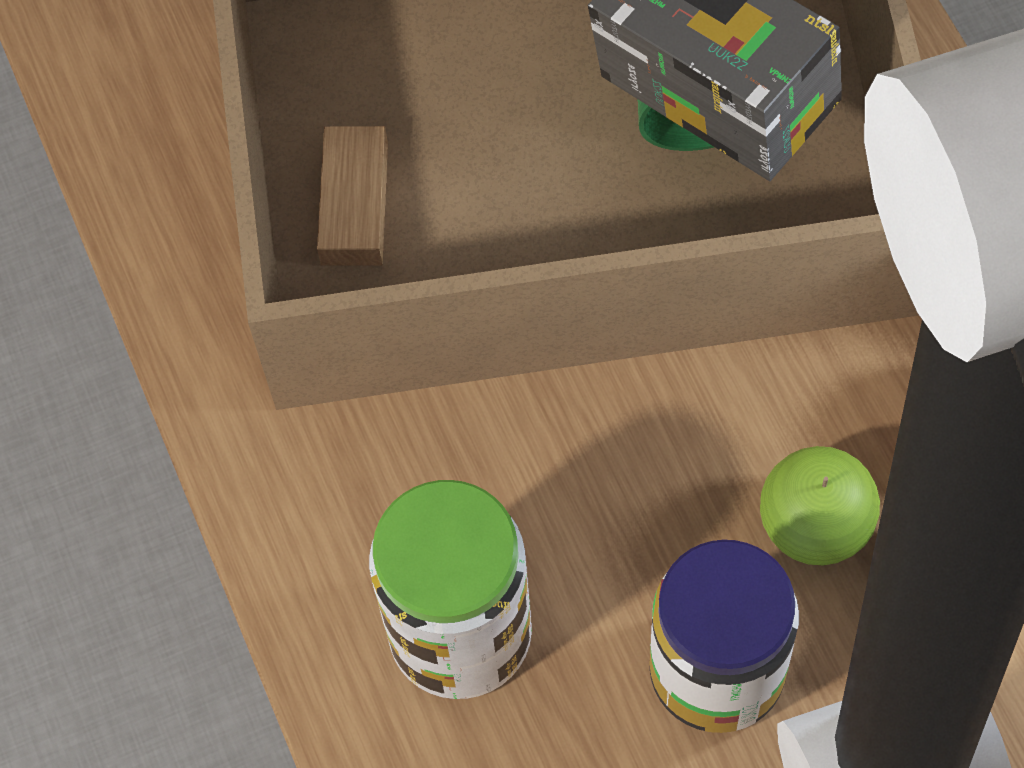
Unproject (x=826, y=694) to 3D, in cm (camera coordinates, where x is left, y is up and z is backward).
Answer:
(-17.7, -17.5, -130.3)

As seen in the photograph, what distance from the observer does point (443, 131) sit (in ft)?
4.787

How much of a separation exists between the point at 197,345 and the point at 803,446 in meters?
0.370

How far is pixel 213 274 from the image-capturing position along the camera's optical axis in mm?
1427

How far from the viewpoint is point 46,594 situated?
2.166m

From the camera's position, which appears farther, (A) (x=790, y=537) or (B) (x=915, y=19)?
(B) (x=915, y=19)

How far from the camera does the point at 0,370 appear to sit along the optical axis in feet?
7.427

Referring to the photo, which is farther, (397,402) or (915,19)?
(915,19)

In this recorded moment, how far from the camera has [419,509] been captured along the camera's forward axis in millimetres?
1204

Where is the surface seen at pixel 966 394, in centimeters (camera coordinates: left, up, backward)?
(-14.2, -0.3, -72.5)

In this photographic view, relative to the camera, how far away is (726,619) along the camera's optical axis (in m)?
1.201

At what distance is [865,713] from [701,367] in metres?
0.412

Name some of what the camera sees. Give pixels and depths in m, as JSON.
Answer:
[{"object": "box", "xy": [725, 70], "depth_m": 1.283}, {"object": "block", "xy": [352, 196], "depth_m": 1.416}]

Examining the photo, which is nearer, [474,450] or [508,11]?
[474,450]

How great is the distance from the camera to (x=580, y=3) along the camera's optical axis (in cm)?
149.5

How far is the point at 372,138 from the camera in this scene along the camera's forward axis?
56.40 inches

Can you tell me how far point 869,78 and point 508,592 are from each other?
43.9 centimetres

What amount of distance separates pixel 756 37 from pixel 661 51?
5.3cm
